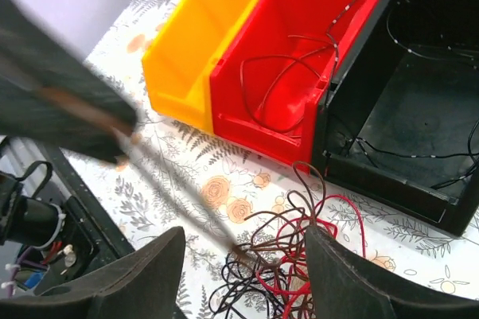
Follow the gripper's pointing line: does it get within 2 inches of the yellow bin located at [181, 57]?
No.
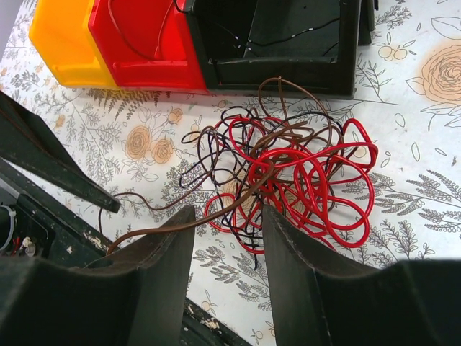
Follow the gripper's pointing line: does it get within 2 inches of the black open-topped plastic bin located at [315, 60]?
No.
